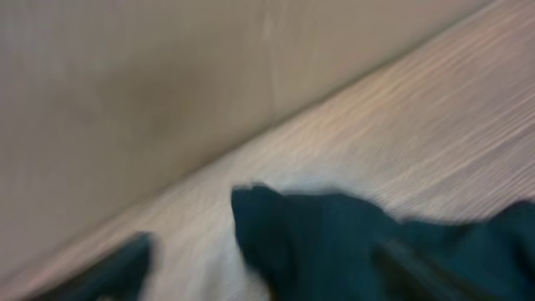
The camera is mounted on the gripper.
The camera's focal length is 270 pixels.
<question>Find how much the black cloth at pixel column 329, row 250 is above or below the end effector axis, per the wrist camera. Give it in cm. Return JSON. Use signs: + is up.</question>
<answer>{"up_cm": -12.9}</answer>
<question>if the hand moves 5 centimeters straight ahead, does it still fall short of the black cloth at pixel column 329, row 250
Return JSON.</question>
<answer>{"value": true}</answer>
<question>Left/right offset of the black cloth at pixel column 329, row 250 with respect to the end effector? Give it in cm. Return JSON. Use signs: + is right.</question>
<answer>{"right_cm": 6.0}</answer>
